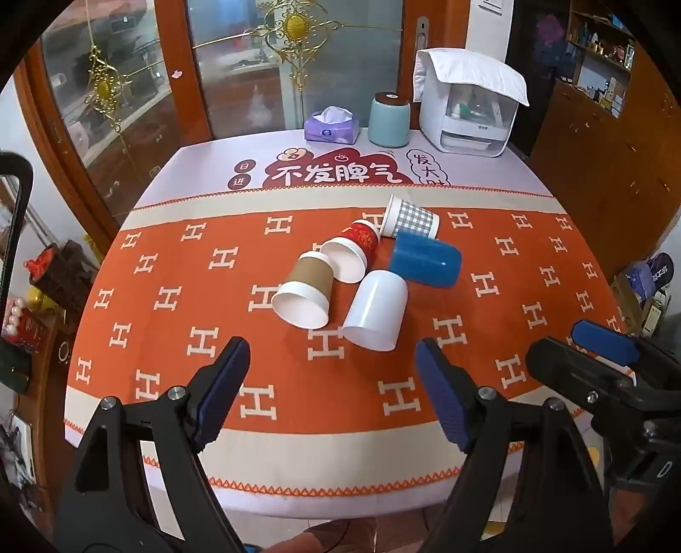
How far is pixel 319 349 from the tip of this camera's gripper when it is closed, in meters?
0.216

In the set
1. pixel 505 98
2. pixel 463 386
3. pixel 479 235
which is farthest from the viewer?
pixel 505 98

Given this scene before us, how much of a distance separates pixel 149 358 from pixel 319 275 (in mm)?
297

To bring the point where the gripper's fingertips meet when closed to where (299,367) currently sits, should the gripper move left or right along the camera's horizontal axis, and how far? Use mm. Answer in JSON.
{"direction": "left", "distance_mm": 44}

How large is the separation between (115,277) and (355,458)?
1.762 feet

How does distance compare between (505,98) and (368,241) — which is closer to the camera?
(368,241)

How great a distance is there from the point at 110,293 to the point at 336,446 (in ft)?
1.597

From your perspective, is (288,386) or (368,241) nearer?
(288,386)

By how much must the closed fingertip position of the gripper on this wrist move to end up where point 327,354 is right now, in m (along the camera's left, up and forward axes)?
(0.008, -0.078, 0.199)

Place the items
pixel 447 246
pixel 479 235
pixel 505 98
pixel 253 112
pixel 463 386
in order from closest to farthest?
1. pixel 463 386
2. pixel 447 246
3. pixel 479 235
4. pixel 505 98
5. pixel 253 112

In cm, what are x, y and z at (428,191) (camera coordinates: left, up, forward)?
(-20.7, 16.9, 53.4)

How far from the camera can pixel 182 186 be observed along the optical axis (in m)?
0.567

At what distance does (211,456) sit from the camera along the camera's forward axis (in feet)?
0.786

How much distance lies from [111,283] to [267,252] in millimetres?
348

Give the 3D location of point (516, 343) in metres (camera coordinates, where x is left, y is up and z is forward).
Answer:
(-0.284, -0.118, 0.323)

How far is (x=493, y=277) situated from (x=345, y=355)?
289mm

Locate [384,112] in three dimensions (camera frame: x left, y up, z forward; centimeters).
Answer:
(-12.6, 39.6, 57.3)

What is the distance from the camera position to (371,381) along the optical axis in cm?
30.6

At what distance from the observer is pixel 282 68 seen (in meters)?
0.601

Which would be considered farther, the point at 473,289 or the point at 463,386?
the point at 473,289

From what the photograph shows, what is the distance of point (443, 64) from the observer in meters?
0.440

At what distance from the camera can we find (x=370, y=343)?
0.318m

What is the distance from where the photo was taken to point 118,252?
1.441ft

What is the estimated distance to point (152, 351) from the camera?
318 mm

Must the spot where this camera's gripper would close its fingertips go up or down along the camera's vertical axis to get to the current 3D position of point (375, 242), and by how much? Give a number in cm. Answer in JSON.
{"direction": "up", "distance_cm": 7.3}

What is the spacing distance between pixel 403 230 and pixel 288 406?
0.949ft

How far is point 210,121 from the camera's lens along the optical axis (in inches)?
27.49
